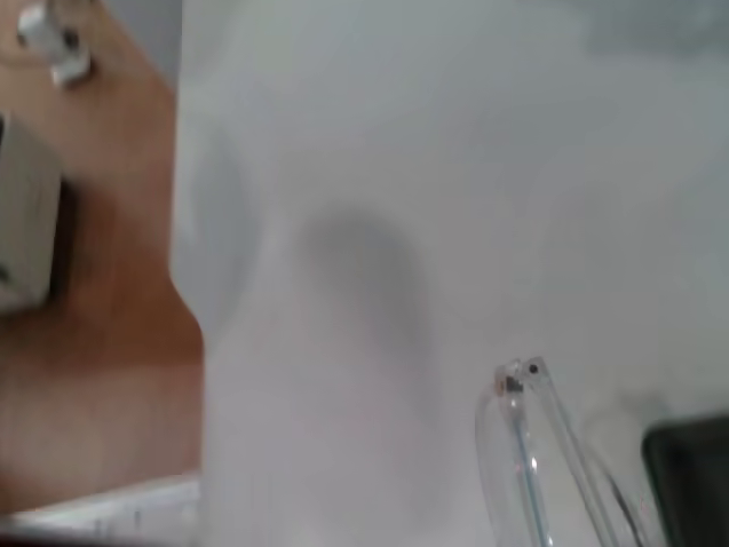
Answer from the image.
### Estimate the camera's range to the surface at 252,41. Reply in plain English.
The camera is 49.3 cm from the surface at 252,41.

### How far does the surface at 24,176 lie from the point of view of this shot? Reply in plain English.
The surface at 24,176 sits about 126.2 cm away.

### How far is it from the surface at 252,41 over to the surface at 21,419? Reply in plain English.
Close to 96.6 cm.

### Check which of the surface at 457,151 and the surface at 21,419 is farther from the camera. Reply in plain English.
I think the surface at 21,419.

